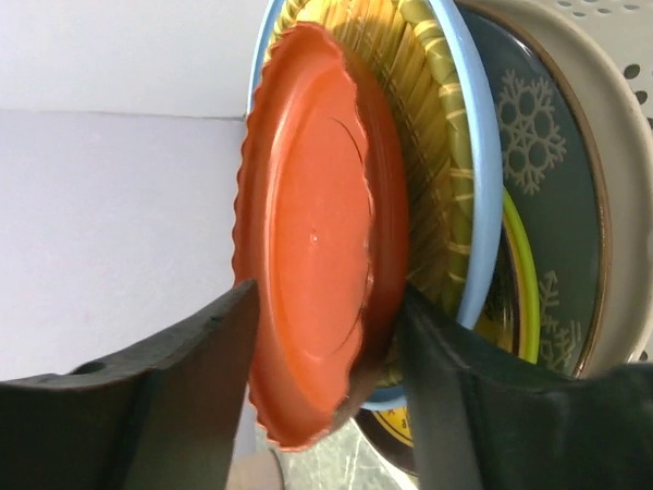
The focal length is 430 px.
Q: Determine whether the spot at pixel <598, 209> is located at a distance greater than 10 inches from the camera. Write 1 for yes and 0 for no.
A: 0
Q: What is the direct line distance between the spot at pixel <598, 209> and the straw plate at <419, 143>? No need to be exact. Say it as you would aloud.
A: Two inches.
Q: How far away from the viewer does the straw plate at <419, 143> sit? No need to be exact. Say it as you would aloud.
A: Five inches.
